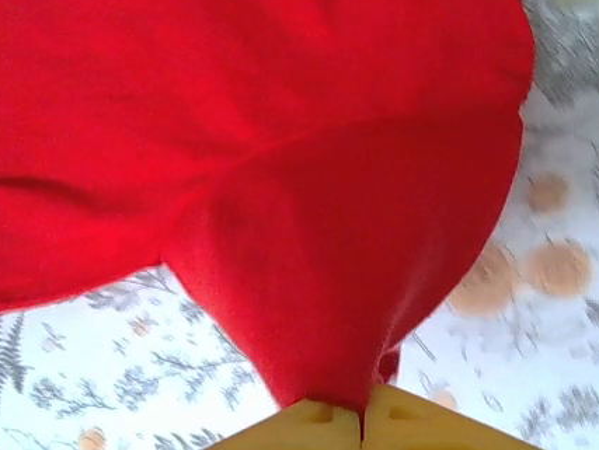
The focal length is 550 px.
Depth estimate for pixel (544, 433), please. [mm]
250mm
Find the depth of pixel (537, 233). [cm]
26.7cm
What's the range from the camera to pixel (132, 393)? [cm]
32.5cm
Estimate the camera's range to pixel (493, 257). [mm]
272mm
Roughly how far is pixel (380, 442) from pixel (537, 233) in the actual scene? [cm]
22.6cm
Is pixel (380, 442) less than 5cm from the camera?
no
